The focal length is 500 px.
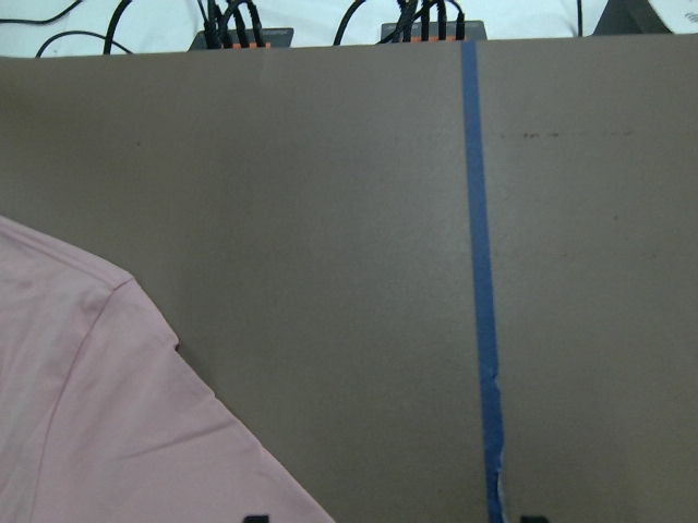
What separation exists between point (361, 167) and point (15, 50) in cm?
43.2

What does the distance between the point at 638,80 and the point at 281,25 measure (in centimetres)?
32.2

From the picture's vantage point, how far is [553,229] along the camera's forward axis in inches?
11.15

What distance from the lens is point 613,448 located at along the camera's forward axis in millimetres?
238

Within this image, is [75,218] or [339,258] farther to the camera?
[75,218]

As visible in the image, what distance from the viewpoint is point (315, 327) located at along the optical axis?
27.1 cm

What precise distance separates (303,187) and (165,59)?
14.8 centimetres

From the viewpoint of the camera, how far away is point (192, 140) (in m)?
0.324

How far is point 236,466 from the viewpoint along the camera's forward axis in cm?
24.6

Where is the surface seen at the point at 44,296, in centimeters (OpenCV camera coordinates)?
(-17.4, 2.1, 28.7)

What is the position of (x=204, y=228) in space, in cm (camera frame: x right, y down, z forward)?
(-8.6, -1.9, 29.9)

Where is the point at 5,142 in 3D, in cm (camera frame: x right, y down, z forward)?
(-22.9, -7.8, 33.4)

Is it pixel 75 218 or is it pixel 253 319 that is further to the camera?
pixel 75 218

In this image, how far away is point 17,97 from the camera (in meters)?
0.349

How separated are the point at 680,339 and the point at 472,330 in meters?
0.104

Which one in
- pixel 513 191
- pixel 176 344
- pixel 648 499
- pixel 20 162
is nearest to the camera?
pixel 648 499

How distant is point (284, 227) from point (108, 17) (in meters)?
0.384

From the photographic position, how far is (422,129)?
12.42 inches

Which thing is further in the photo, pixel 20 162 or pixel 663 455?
pixel 20 162

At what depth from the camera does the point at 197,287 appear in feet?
0.934

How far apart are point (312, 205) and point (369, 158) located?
1.83 inches

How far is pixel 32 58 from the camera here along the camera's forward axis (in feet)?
1.189

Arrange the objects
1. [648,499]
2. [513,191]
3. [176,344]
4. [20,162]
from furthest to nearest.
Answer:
[20,162], [513,191], [176,344], [648,499]
